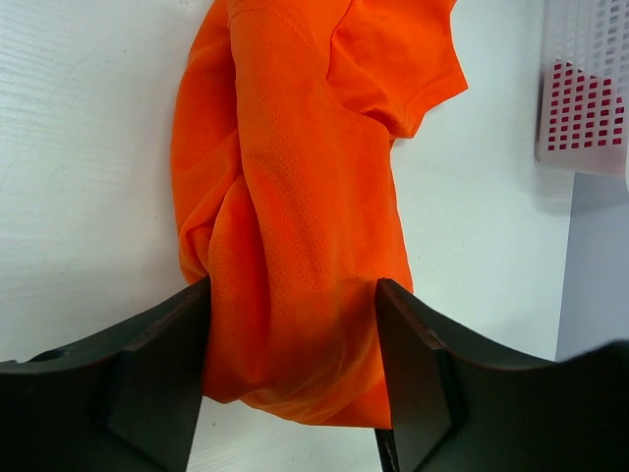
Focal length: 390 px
my fingertips and the cloth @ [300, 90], less than 10 cm apart?
=> Yep
